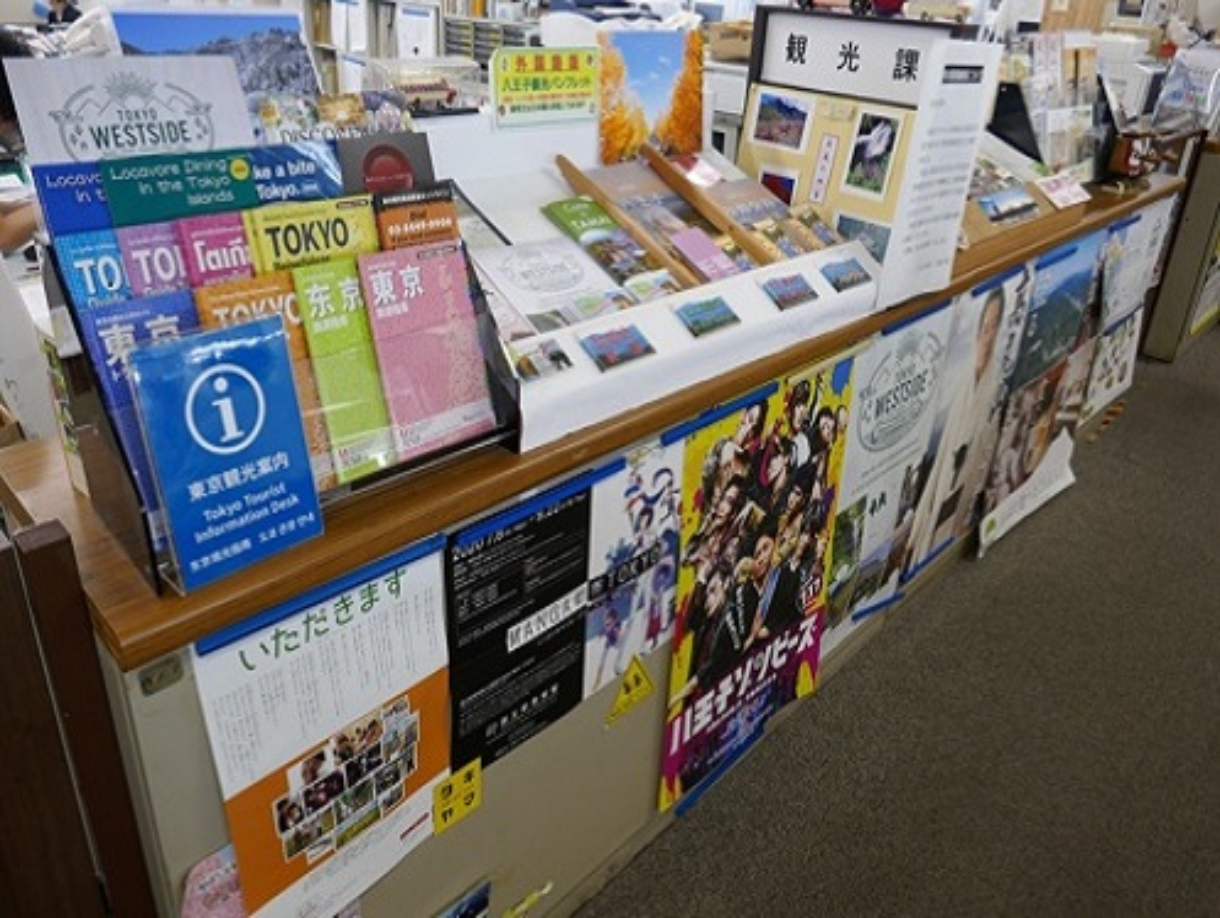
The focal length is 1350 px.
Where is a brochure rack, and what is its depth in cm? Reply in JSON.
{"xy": [288, 298], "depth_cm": 145.9}
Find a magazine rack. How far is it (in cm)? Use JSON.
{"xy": [119, 455], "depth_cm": 135.2}
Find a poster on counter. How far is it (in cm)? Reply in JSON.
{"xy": [752, 565], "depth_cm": 231.0}
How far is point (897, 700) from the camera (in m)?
2.85
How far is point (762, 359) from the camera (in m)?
2.07
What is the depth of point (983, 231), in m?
2.71
